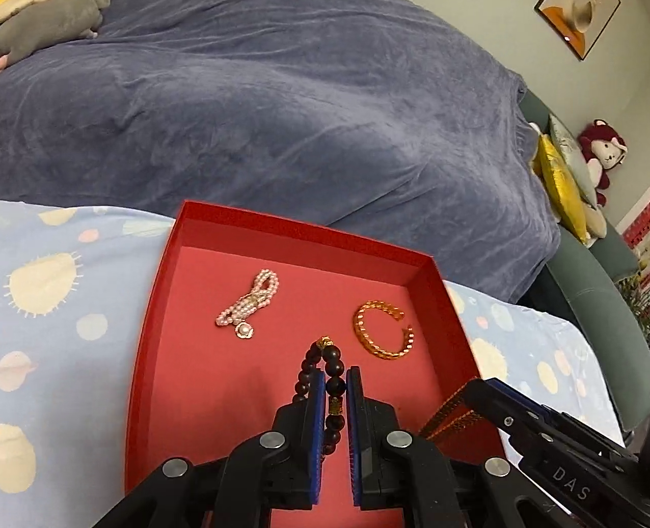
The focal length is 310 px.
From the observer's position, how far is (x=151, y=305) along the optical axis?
0.16m

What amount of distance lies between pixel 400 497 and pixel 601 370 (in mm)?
1076

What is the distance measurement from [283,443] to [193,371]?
0.478ft

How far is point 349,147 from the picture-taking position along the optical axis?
68.0 centimetres

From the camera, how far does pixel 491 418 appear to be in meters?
0.14

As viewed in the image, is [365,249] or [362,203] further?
[362,203]

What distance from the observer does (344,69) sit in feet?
2.89

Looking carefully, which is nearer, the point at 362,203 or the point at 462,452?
the point at 462,452

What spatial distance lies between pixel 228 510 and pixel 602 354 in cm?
112.5

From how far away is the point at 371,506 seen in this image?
0.181ft

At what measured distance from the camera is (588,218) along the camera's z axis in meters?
1.25

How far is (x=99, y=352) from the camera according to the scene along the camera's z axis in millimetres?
166

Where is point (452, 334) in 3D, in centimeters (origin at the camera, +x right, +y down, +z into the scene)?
(11.3, 6.0, 25.8)

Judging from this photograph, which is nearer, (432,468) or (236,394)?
(432,468)

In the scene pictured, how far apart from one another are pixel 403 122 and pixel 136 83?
2.408 feet

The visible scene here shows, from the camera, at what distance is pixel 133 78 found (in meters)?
0.51

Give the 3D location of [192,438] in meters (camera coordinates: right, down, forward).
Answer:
(-0.082, 0.103, 0.158)

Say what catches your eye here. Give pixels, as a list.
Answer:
- pearl bracelet (250, 302)
- dark bead bracelet (331, 366)
